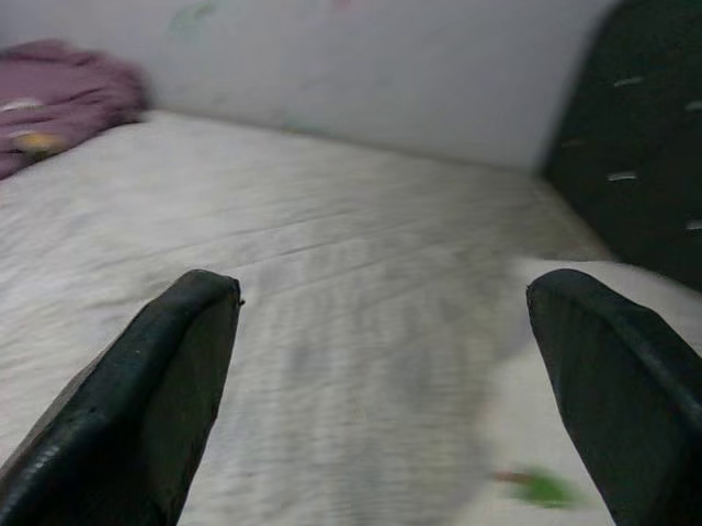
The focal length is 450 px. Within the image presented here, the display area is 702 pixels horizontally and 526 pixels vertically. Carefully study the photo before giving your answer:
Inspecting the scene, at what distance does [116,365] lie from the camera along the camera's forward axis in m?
0.062

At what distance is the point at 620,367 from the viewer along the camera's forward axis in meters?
0.071

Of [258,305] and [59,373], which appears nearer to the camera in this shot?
[59,373]

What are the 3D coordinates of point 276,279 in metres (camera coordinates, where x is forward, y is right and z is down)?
(0.716, -0.118, 0.035)

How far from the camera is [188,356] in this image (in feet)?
0.239

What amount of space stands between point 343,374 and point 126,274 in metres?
0.367

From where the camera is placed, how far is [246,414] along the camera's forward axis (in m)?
0.495

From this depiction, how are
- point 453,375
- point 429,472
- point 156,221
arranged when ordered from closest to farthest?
1. point 429,472
2. point 453,375
3. point 156,221

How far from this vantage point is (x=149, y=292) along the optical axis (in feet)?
2.125

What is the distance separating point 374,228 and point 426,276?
0.573ft

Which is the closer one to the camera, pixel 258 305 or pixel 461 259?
pixel 258 305

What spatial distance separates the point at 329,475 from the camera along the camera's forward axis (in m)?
0.452

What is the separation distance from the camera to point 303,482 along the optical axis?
17.35 inches

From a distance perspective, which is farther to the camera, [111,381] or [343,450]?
[343,450]

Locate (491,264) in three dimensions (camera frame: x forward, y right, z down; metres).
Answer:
(0.865, 0.274, 0.012)

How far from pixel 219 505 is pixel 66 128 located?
99.0 centimetres

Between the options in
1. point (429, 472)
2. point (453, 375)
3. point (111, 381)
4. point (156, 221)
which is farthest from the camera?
point (156, 221)

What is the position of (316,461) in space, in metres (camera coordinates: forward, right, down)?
(0.461, -0.035, 0.210)

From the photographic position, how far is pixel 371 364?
1.946 feet

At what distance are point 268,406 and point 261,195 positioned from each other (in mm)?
556

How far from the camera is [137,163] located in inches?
39.64

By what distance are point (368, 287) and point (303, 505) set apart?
0.375 meters

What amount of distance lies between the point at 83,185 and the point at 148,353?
0.978 meters
